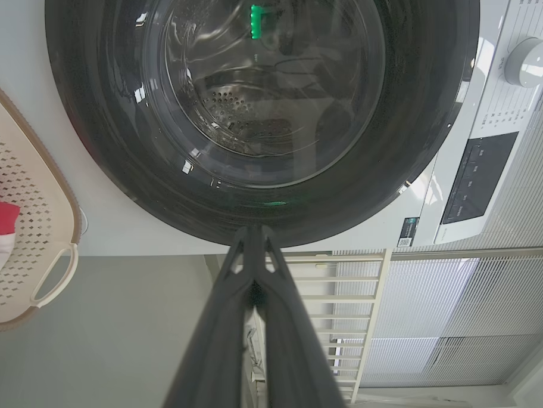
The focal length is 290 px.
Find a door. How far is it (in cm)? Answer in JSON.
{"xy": [427, 127], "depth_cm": 34.1}
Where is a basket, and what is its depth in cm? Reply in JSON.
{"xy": [50, 175], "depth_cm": 43.3}
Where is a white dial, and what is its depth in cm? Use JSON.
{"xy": [527, 59], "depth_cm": 33.8}
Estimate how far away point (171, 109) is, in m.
0.420
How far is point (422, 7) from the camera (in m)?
0.283
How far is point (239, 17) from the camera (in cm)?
36.2
